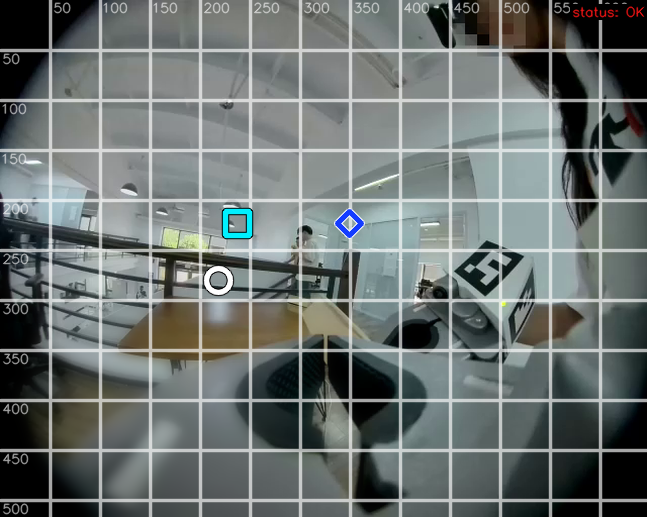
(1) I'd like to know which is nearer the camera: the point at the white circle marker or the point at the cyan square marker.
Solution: point at the white circle marker
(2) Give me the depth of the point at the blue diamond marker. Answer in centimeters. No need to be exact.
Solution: 429
